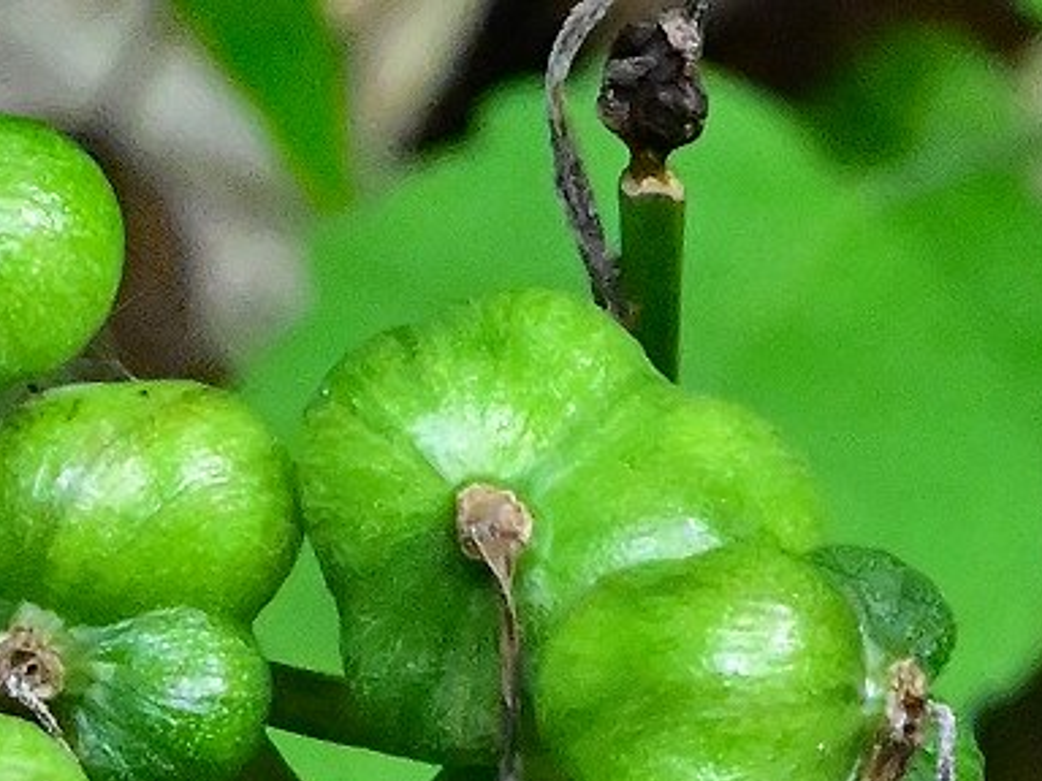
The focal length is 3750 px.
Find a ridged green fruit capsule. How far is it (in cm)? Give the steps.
Pixel: (535, 448)
Endpoints: (329, 584), (742, 410)
Size in the image = √((742 − 329)² + (584 − 410)²) = 448 px
Physical size ≈ 2.2 cm
Depth = focal length × physical size / size in the image = 3750 × 2.2 / 448 = 18.4 cm
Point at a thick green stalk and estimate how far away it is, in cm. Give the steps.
Pixel: (652, 261)
Endpoints: (647, 172), (668, 378)
Size in the image = √((668 − 647)² + (378 − 172)²) = 207 px
Physical size ≈ 1.1 cm
Depth = focal length × physical size / size in the image = 3750 × 1.1 / 207 = 19.9 cm
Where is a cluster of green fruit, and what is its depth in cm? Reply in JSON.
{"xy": [204, 538], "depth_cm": 18.3}
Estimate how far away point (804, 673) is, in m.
0.175
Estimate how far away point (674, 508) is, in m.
0.181
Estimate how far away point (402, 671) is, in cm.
18.4
